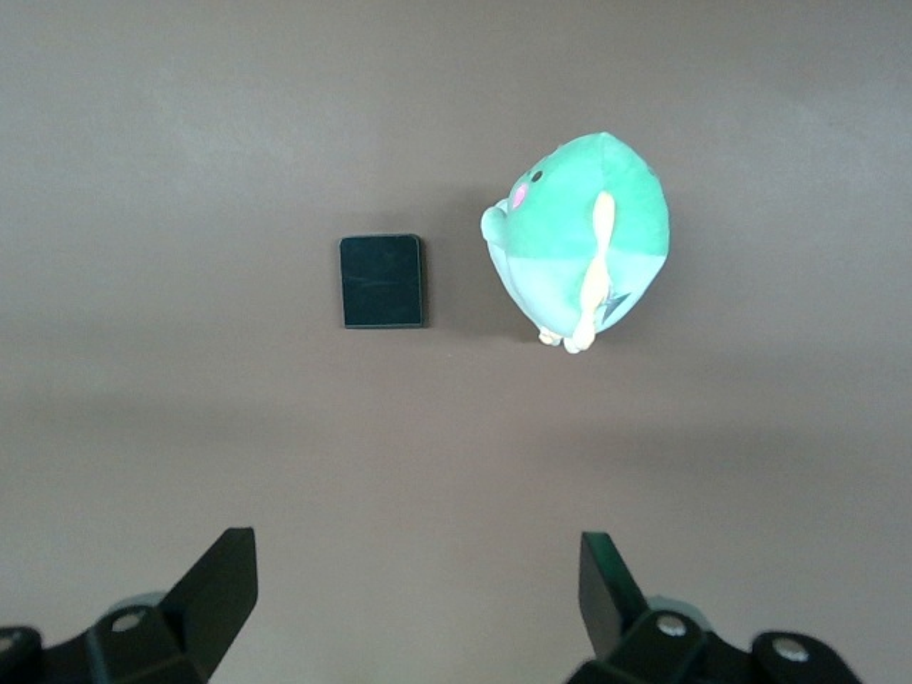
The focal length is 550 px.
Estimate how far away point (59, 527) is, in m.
0.583
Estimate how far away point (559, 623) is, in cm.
57.5
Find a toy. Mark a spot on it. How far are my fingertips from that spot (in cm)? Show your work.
Where the fingertips would meet: pixel (423, 545), depth: about 16.4 cm
Toy: pixel (577, 235), depth: about 31.6 cm
Ahead = object depth - fingertip depth = 31.6 - 16.4 = 15.2 cm
Right of the fingertips: about 7.9 cm
Down from the fingertips: about -12.2 cm
Distance = sqrt(ahead^2 + right^2 + down^2) = sqrt(15.2^2 + 7.9^2 + (-12.2)^2) = 21.0 cm
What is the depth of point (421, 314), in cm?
50.3
